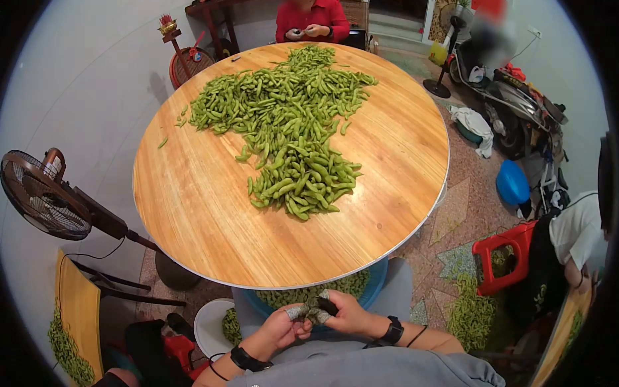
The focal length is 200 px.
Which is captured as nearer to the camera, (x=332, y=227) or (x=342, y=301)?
(x=342, y=301)

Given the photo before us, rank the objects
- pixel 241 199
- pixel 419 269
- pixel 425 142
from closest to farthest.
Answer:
pixel 241 199
pixel 425 142
pixel 419 269

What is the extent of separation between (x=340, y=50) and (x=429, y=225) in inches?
46.31

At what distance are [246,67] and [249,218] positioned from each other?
74.3 cm

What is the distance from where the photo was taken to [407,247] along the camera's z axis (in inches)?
44.26

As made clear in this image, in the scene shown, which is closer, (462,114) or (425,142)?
(425,142)

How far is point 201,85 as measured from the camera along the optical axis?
28.66 inches

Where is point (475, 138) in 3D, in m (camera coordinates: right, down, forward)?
(1.591, -0.502, 1.408)

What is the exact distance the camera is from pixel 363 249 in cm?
38.3

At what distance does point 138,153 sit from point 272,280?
0.686m

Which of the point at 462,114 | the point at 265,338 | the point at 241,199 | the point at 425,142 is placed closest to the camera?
the point at 265,338

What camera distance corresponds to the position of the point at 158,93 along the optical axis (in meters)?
1.108

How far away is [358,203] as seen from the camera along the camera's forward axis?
432mm

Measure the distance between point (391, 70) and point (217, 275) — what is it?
0.950m

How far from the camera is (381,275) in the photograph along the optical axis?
49.1cm

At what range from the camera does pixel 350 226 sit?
1.339ft

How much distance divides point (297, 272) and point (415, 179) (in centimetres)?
34.7

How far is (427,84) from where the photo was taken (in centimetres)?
210.0

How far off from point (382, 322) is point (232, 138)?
0.587m

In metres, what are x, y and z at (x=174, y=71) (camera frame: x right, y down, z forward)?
(-1.146, -1.025, 1.214)

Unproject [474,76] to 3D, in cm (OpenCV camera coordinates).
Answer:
(193.4, -132.1, 146.3)

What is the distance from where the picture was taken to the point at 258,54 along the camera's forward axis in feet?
2.771
